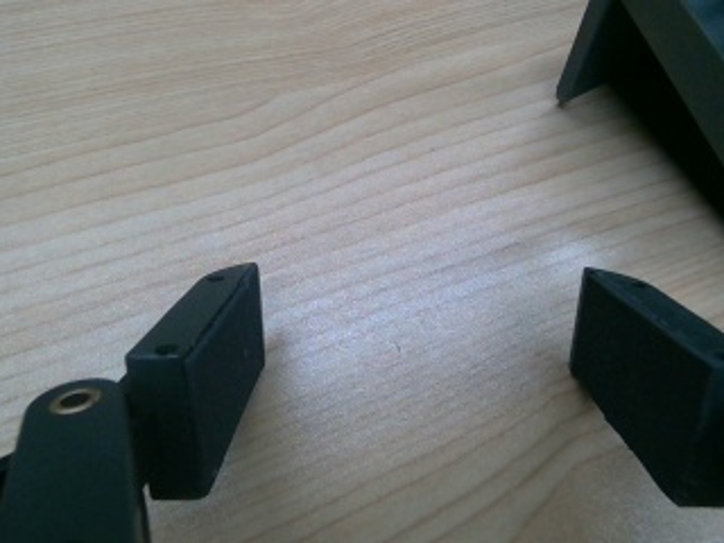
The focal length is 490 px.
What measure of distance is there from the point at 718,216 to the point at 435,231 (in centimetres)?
7.4

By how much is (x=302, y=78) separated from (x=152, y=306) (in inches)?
3.27

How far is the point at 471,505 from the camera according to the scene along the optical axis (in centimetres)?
9.3

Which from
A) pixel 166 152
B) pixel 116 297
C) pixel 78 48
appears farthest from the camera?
pixel 78 48

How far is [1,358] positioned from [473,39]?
16.0 cm

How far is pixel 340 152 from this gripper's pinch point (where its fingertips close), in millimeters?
50

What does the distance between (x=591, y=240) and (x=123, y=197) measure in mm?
121

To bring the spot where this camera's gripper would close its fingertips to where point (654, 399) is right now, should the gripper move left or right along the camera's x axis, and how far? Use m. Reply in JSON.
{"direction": "right", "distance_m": 0.030}

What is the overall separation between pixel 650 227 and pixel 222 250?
0.108 m

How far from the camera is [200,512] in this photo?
9.2cm

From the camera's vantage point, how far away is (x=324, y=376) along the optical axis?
0.346 feet

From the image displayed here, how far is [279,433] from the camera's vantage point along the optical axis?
0.100 m

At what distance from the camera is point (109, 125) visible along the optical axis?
0.141 m

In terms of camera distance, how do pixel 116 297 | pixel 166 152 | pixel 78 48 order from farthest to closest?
1. pixel 78 48
2. pixel 166 152
3. pixel 116 297

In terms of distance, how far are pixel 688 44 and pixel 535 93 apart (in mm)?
47

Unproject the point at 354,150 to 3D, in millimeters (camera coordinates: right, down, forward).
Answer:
(-2, -34, 137)

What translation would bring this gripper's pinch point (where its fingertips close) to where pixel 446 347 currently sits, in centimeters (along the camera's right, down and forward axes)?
(0.7, 1.0, -0.4)

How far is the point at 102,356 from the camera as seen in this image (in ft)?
0.352

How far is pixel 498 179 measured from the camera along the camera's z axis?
5.20 inches

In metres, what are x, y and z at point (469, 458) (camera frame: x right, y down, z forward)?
(0.022, 0.037, 0.097)

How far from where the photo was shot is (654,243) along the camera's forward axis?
0.397 feet

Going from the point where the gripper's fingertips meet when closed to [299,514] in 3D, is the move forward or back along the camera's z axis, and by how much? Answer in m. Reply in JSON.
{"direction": "back", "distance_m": 0.020}

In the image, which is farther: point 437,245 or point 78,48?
point 78,48

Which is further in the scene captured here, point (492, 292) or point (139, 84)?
point (139, 84)

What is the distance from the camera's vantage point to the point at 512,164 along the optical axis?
0.442ft

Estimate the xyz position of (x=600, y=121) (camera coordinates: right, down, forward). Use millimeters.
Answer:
(71, -45, 143)

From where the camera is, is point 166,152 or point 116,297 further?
point 166,152
